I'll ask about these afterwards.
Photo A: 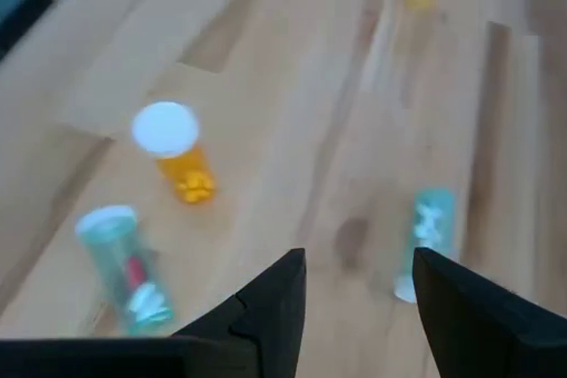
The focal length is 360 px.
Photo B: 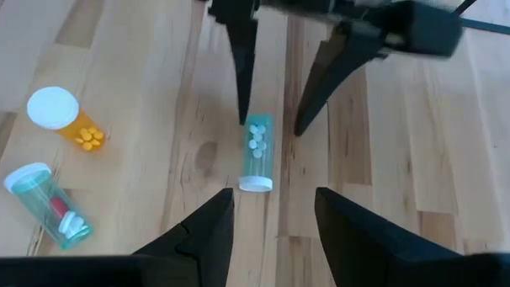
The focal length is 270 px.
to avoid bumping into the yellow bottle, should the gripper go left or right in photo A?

right

